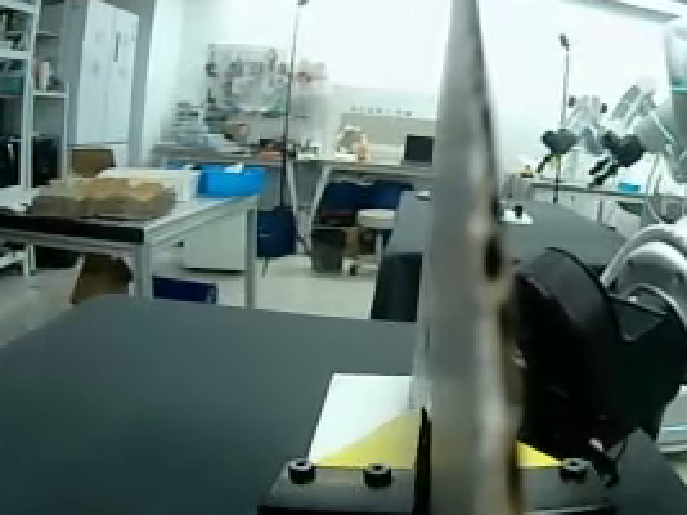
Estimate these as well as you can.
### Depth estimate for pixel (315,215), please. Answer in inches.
161.1 inches

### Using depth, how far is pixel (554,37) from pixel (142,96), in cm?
356.2 centimetres

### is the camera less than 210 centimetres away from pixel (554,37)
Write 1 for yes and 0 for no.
0

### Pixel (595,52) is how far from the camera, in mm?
4254 millimetres

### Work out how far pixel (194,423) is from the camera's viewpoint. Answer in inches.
18.0 inches

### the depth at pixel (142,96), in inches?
158.1 inches

